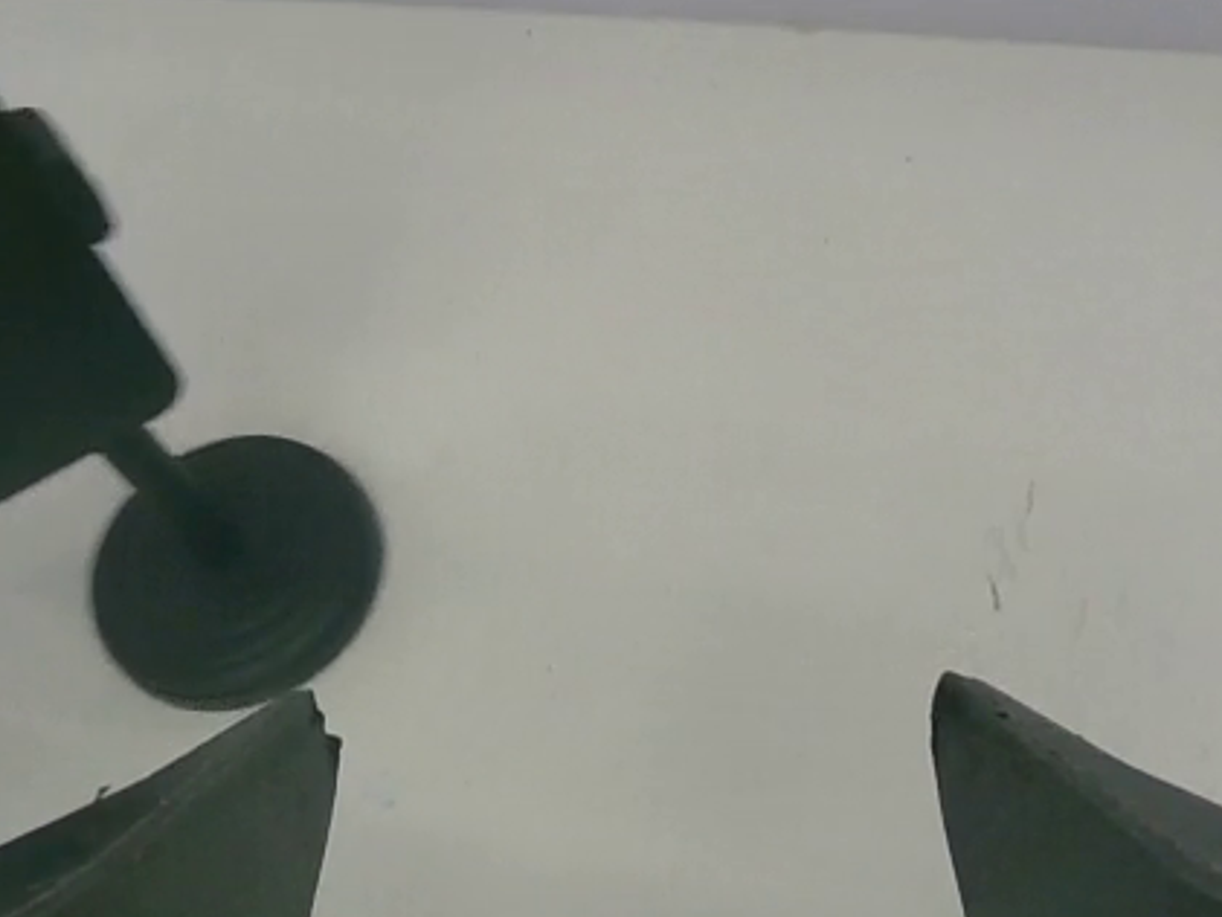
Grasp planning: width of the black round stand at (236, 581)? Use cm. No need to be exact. about 11 cm
